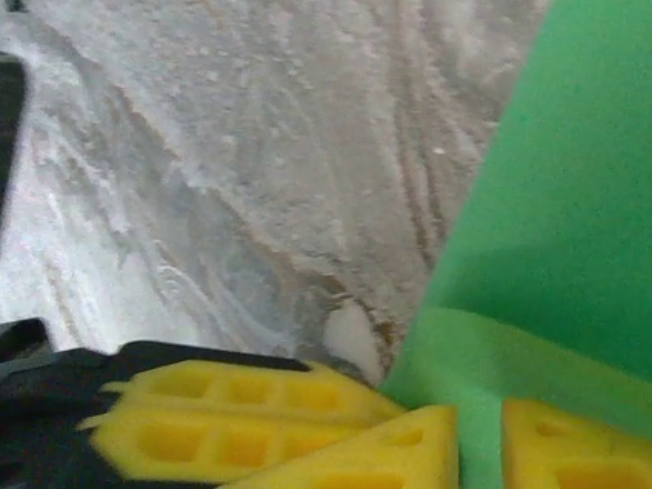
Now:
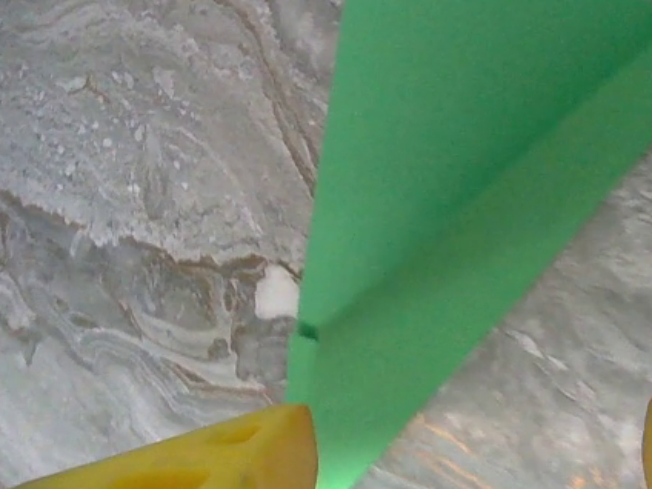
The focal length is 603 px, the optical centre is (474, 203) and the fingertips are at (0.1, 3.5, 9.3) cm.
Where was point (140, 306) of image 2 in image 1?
[216, 270]
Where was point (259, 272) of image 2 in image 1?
[335, 301]
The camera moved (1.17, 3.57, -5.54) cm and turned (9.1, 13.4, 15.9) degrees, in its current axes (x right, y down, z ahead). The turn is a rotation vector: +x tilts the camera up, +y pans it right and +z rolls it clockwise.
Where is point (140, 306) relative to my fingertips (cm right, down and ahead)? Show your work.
In image 1: (216, 270)
Lens distortion: small
Without the rotation = (216, 270) rotated by (-9.1, -13.4, -15.9) degrees = (62, 490)
Parallax in y = 490 - 306 = 184 px
Pixels from centre = 490 - 203 = 287 px
Depth = (focal length × move down - pixels from centre × move ahead) / parallax = (603 × 3.57 - 287 × (-5.54)) / 184 = (2152.71 - (-1589.98)) / 184 = 3742.69 / 184 = 20.3 cm
Right of the camera ≈ -11.4 cm
Down from the camera ≈ 3.5 cm
Offset = (right, down, depth) - fingertips = (-11.4, 3.5, 20.3) - (0.1, 3.5, 9.3) = (-11.5, 0.0, 11.0) cm
Between the fingers? no
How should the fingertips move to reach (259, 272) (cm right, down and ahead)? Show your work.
In image 1: (335, 301)
Lens distortion: small
Without the rotation = (335, 301) rotated by (-9.1, -13.4, -15.9) degrees = (218, 476)
Parallax in y = 476 - 272 = 204 px
Pixels from centre = 476 - 203 = 273 px
Depth = (focal length × move down - pixels from centre × move ahead) / parallax = (603 × 3.57 - 273 × (-5.54)) / 204 = (2152.71 - (-1512.42)) / 204 = 3665.13 / 204 = 18.0 cm
Right of the camera = (x - centre x) × depth / focal length = (259 - 474) × 18.0 / 603 = -6.4 cm
Down from the camera = (y - centre y) × depth / focal length = (272 - 203) × 18.0 / 603 = 2.1 cm
Offset = (right, down, depth) - fingertips = (-6.4, 2.1, 18.0) - (0.1, 3.5, 9.3) = (-6.5, -1.4, 8.7) cm
Between the fingers? no
